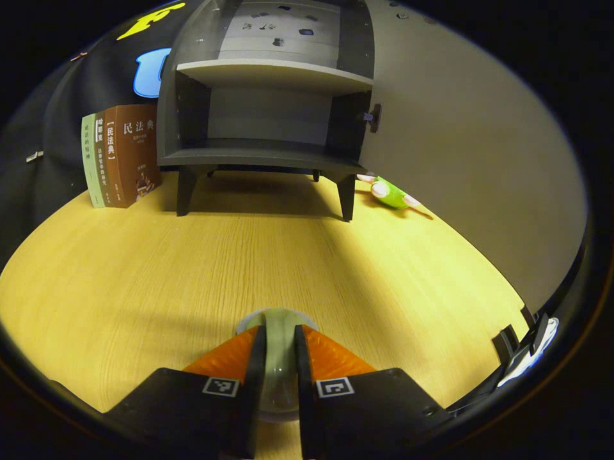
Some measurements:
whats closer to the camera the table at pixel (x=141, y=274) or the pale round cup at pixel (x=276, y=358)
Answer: pale round cup
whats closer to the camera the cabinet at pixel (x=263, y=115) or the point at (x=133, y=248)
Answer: point at (x=133, y=248)
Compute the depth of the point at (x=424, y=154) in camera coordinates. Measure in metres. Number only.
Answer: 0.195
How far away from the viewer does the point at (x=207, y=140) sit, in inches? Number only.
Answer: 16.3
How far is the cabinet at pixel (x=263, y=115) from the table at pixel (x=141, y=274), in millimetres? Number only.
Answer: 508
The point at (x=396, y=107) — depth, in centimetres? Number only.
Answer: 22.1
